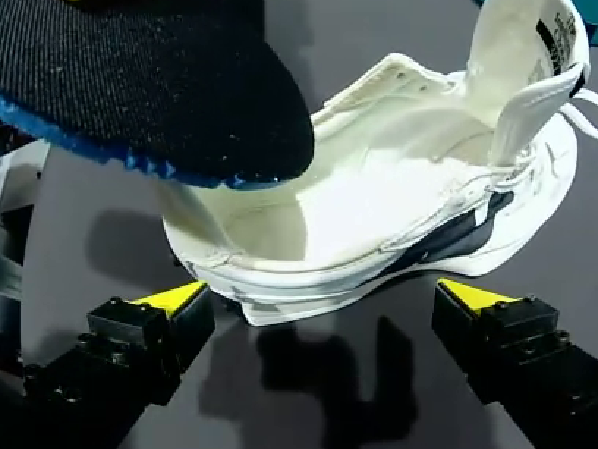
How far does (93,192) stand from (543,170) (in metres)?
0.369

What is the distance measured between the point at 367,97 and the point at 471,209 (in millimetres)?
73

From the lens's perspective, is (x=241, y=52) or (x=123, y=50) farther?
(x=241, y=52)

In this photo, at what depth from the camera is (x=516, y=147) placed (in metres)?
0.100

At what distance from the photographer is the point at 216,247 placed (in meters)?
0.116

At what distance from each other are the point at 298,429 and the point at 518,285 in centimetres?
18.1

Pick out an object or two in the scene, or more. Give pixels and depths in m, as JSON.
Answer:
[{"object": "insole", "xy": [96, 44], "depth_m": 0.041}]

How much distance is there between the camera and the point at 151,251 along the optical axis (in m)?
0.226

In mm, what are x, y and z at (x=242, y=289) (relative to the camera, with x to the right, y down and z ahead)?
(-26, 30, 138)

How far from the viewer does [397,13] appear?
12.23 inches

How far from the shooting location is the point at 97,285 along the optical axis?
21.9 centimetres

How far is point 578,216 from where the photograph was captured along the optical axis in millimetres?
192

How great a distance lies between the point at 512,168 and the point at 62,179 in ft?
1.270

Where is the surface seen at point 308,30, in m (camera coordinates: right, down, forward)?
(0.008, -0.223, 0.309)

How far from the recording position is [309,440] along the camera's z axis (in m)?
0.166

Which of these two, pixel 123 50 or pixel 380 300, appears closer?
pixel 123 50

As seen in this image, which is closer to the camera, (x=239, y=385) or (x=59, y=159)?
(x=239, y=385)

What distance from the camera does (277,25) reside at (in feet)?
1.044
